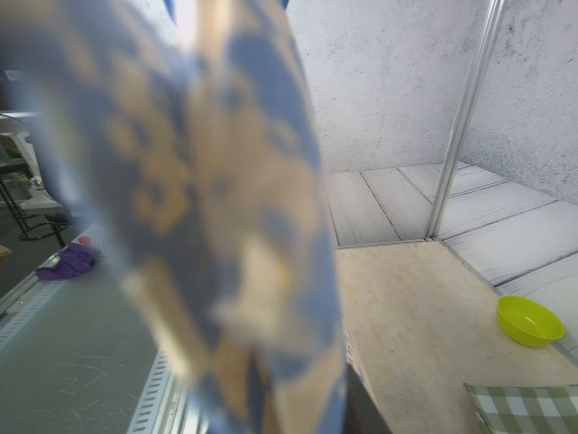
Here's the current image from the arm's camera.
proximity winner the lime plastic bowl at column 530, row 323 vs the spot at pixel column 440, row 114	The lime plastic bowl at column 530, row 323.
